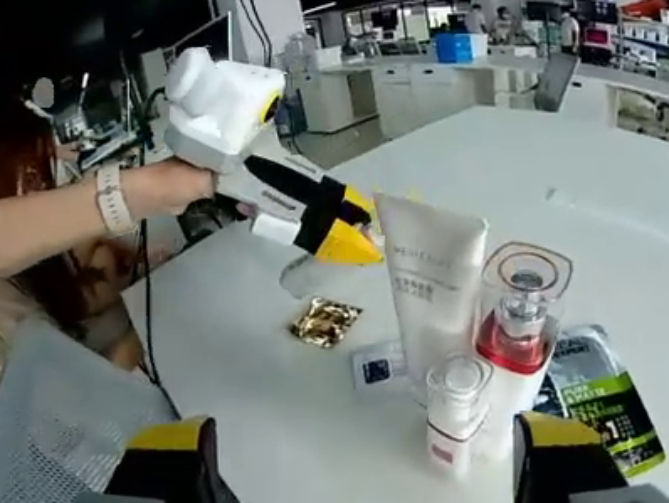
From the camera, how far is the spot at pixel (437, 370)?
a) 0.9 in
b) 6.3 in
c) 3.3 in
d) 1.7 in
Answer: b
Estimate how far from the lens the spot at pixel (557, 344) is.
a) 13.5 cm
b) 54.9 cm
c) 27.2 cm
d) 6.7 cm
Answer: c
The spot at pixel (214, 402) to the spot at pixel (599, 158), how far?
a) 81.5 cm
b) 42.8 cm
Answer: a
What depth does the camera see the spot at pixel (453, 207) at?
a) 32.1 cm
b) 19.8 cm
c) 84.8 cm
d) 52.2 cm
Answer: d
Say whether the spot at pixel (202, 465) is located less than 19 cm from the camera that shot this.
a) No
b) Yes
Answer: b
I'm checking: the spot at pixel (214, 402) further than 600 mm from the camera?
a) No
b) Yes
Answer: a
